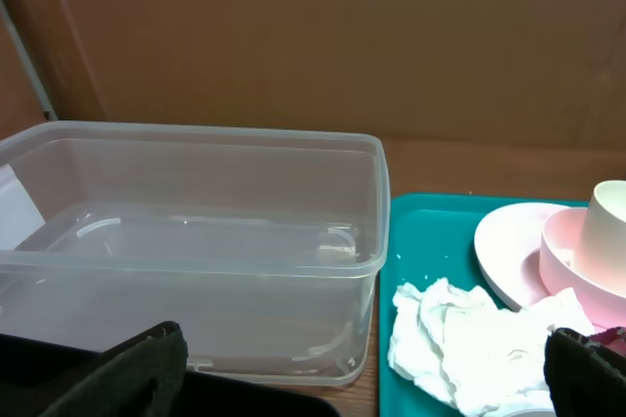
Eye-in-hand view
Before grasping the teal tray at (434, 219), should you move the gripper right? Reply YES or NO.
YES.

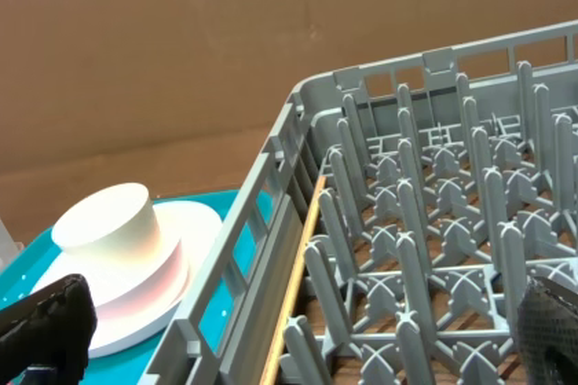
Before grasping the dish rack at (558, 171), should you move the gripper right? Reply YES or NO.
YES.

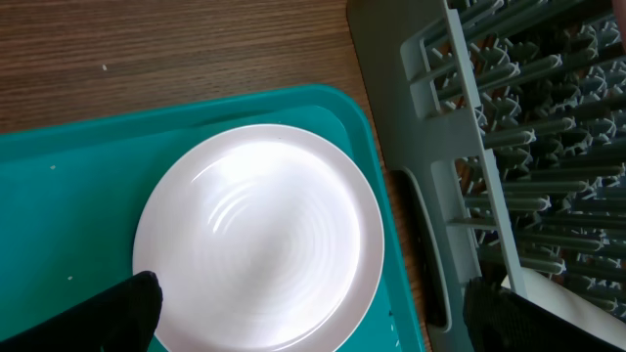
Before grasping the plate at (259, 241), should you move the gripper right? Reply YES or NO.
NO.

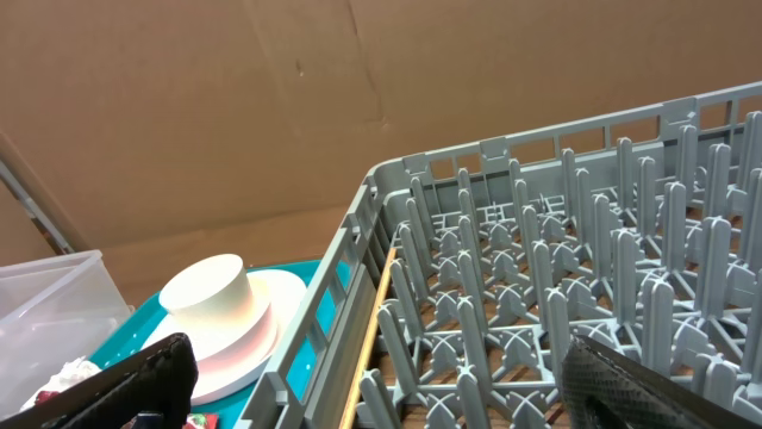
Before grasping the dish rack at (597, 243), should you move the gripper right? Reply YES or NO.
YES.

